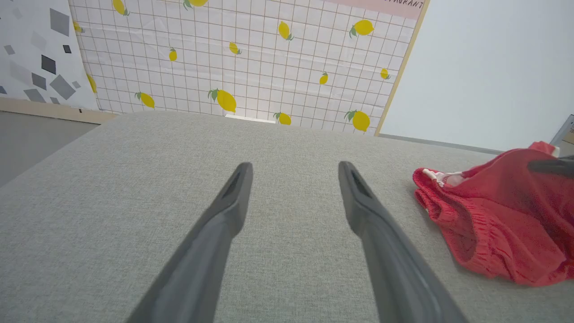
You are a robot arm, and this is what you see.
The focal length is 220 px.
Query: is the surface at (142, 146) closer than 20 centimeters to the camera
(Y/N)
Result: N.
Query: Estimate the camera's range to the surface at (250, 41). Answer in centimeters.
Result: Approx. 80.8 centimeters.
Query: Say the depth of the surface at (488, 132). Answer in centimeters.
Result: Approx. 113.8 centimeters.
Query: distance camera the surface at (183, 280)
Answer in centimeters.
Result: Approx. 5.7 centimeters.
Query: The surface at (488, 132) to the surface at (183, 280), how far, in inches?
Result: Approx. 61.6 inches.
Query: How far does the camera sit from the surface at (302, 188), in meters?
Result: Approx. 0.280 meters.
